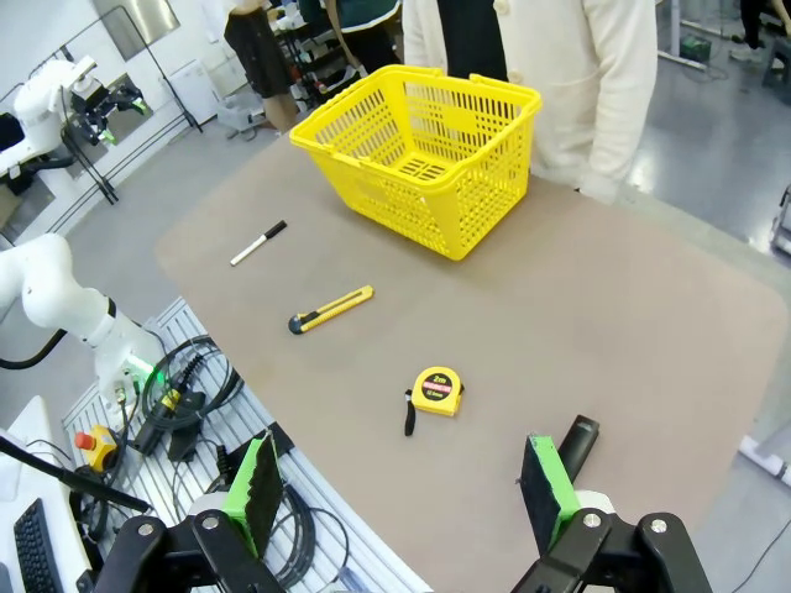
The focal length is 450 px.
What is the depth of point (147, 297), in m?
2.482
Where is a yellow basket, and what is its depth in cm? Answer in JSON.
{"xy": [422, 148], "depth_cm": 85.6}
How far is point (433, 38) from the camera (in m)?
0.750
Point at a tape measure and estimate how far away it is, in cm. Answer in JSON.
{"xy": [435, 394], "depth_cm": 54.4}
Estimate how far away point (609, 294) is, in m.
0.574
